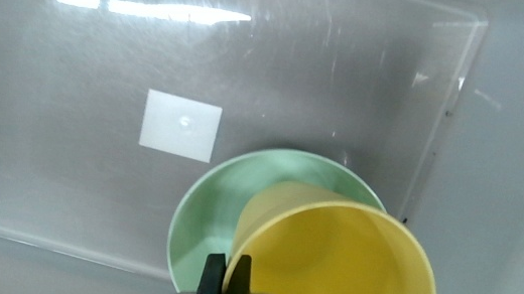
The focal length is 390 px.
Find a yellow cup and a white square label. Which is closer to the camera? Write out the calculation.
Yellow cup: pixel (345, 277), depth ≈ 20.1 cm
White square label: pixel (180, 126), depth ≈ 24.0 cm
Depths: 20.1 < 24.0
Closer to the camera: yellow cup
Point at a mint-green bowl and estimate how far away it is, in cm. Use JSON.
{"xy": [229, 202], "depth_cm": 22.5}
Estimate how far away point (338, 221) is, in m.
0.213
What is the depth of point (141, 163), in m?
0.248
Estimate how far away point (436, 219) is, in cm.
25.0
